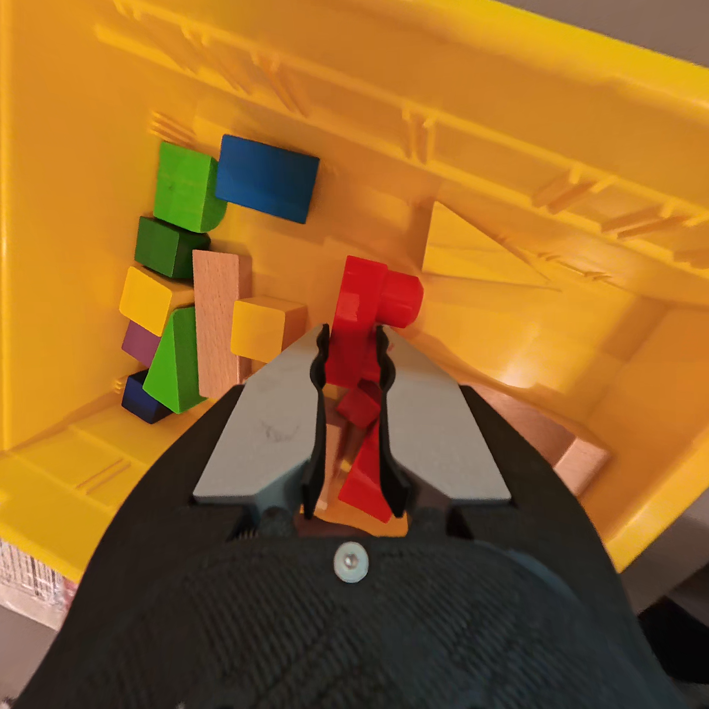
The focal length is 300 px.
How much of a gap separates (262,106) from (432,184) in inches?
2.85

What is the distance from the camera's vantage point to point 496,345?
16.3cm

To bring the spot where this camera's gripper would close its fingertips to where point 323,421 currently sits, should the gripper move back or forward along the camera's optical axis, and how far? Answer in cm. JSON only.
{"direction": "back", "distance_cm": 7.1}

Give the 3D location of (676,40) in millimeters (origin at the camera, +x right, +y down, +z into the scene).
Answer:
(128, -125, 118)

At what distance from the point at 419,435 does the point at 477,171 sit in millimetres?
86

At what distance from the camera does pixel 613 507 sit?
127mm

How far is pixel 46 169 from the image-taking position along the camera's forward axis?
0.118m

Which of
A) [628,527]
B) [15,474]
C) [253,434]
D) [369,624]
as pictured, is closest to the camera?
[369,624]

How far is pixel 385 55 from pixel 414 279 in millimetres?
84

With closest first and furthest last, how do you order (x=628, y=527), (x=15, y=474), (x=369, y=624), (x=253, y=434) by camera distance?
1. (x=369, y=624)
2. (x=253, y=434)
3. (x=628, y=527)
4. (x=15, y=474)

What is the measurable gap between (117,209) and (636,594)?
366 mm

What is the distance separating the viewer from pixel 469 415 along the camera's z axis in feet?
0.275

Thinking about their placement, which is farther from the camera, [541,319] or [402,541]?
[541,319]

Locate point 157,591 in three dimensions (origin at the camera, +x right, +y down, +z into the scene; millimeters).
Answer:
(-31, 37, 46)

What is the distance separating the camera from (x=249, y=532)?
0.209 ft

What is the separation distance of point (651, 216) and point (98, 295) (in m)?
0.232

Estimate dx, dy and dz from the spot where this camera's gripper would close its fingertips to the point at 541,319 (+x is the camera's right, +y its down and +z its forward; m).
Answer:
(0.098, -0.004, 0.002)

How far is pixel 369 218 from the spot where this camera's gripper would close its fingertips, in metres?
0.060

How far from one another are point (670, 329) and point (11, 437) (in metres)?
0.325

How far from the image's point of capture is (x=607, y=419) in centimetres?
14.8

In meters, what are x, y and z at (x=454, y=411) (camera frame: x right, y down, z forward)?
(0.029, 0.016, 0.086)

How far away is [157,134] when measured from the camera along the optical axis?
0.149 m

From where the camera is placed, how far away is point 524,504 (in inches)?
2.45

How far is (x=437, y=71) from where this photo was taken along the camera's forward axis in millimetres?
65

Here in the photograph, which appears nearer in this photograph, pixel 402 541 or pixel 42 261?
pixel 402 541

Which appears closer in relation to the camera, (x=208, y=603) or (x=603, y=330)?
(x=208, y=603)

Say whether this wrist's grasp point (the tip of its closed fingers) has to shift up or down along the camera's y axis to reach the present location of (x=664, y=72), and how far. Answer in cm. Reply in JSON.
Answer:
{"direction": "up", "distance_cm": 3.3}
